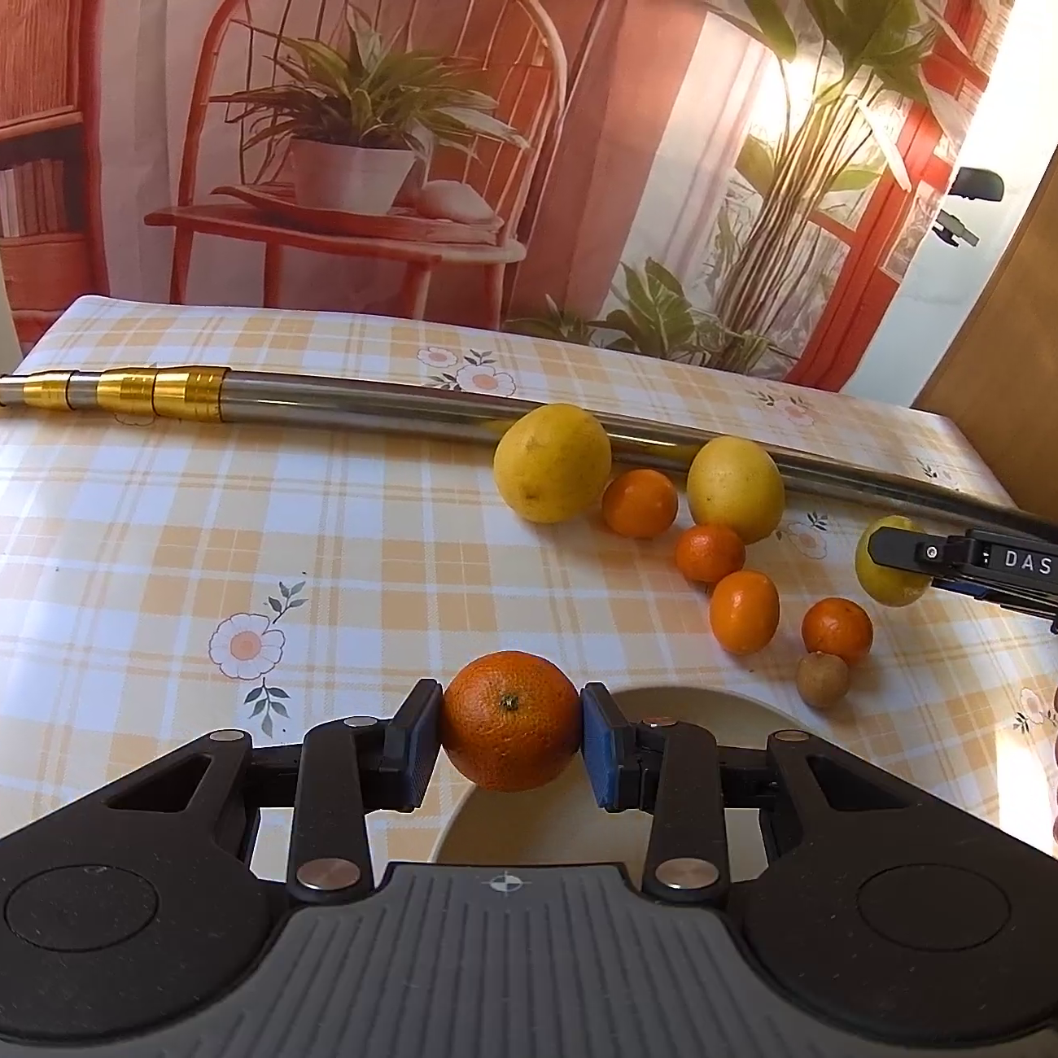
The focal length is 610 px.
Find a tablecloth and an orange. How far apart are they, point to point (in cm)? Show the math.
Tablecloth: at (111, 570), depth ~ 23.0 cm
Orange: at (509, 719), depth ~ 13.8 cm
Gap across the image ~ 17.9 cm
Depth gap = 23.0 - 13.8 = 9.2 cm
Total distance = sqrt(gap across the image**2 + depth gap**2) = sqrt(17.9**2 + 9.2**2) = 20.1 cm
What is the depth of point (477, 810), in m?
0.180
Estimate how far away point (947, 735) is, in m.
0.271
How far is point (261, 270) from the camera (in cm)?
64.8
